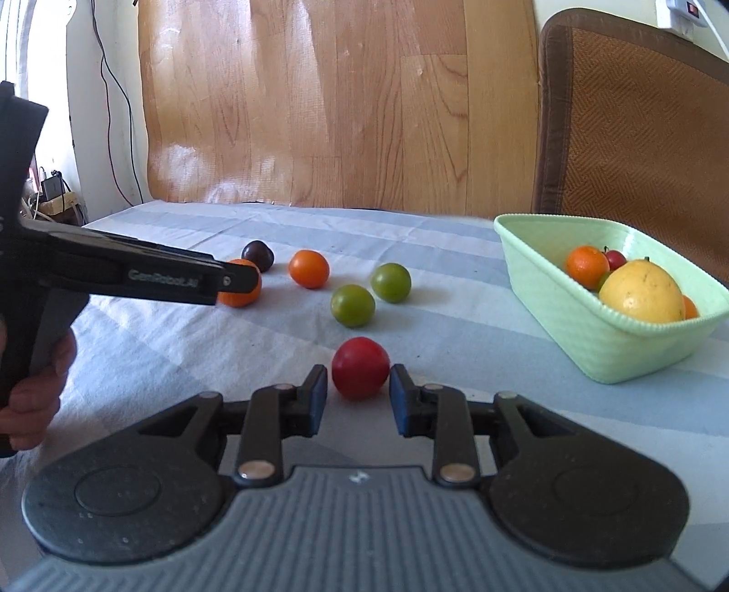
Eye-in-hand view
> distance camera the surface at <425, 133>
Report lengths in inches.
16.0 in
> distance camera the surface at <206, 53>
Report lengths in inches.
18.0 in
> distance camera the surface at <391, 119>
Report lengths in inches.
16.3 in
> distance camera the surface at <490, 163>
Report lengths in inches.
15.3 in
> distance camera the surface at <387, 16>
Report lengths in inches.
13.3 in
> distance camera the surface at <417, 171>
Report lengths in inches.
17.2 in
